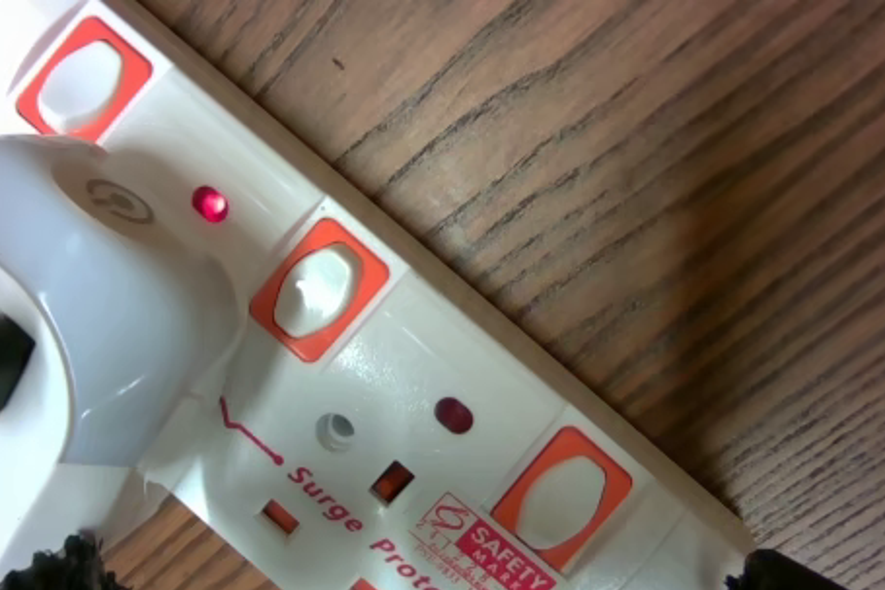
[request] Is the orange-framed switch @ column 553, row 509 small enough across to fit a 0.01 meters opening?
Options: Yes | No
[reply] No
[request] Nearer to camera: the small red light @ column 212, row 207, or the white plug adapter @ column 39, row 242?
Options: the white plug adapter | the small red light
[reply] the white plug adapter
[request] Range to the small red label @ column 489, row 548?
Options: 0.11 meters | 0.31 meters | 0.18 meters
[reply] 0.11 meters
